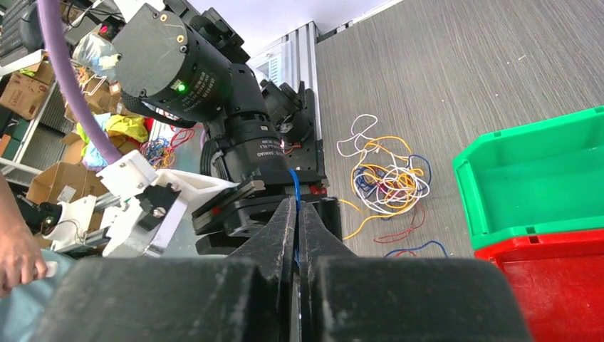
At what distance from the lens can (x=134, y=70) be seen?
0.184 metres

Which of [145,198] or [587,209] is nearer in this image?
[145,198]

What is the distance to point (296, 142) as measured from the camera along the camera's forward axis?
59.5cm

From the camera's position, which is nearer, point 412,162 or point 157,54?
point 157,54

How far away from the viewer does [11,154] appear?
2.973 metres

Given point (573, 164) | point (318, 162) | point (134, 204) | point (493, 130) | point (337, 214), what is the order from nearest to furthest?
point (134, 204) < point (337, 214) < point (573, 164) < point (493, 130) < point (318, 162)

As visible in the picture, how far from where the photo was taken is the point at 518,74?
44.0 cm

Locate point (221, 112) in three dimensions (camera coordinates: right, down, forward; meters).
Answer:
(-0.063, -0.045, 0.235)

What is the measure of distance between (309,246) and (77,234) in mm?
1039

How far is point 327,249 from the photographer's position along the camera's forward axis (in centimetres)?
8.6

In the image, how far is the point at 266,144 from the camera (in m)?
0.238

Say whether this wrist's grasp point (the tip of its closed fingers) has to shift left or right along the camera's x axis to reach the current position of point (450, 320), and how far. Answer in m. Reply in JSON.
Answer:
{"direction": "right", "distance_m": 0.018}

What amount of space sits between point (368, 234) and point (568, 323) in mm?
239

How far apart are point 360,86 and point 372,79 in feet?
0.084

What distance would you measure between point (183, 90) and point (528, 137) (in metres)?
0.360

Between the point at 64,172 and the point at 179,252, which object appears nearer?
the point at 179,252

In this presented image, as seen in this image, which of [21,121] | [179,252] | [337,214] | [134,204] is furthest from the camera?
[21,121]

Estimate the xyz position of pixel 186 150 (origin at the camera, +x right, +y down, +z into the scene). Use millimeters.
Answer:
(-309, -56, 810)

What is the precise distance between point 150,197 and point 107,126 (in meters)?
2.788

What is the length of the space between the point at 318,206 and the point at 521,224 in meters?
0.282

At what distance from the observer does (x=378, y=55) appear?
1.954 ft

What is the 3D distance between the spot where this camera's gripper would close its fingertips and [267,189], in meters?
0.069

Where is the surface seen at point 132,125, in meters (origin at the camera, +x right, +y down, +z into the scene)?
(-1.446, -0.397, 2.590)

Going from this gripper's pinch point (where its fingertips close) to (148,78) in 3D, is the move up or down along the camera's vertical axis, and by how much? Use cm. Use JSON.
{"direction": "up", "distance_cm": 7.2}

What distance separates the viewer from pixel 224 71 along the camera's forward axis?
0.211m

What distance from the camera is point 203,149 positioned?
25.0 cm

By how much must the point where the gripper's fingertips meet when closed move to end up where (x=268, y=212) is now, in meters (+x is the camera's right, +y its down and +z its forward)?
(-0.020, 0.010, 0.055)
